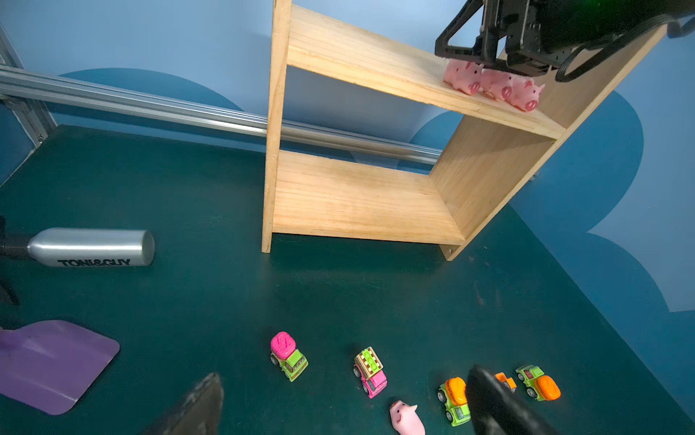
Prompt: Is the pink truck seen at (367, 369) to the right of the parallel jaws?
Response: Yes

Prompt: Tell me whether the pink pig seen at (462, 74) needs to go down or up in the image to reach the pink truck seen at (367, 369).
Response: Down

Prompt: Which direction should the gripper move sideways to line up with the pink pig seen at (462, 74)?
Response: Right

Prompt: If the gripper travels 70 centimeters the way it's pointing, do its fingertips pass the point level with the pink pig seen at (462, 74)?
Response: Yes

